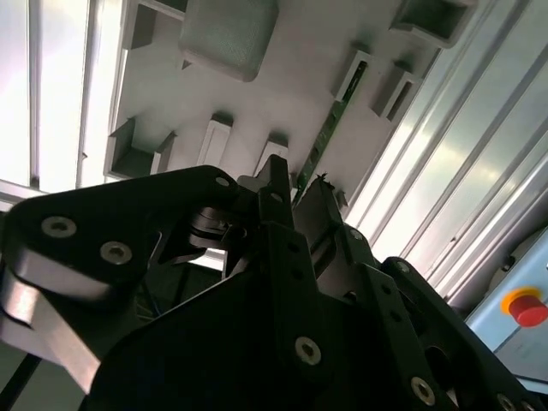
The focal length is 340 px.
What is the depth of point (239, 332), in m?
0.070
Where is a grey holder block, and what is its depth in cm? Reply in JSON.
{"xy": [438, 21], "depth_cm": 22.0}
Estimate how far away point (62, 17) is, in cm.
23.6
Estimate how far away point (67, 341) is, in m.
0.064
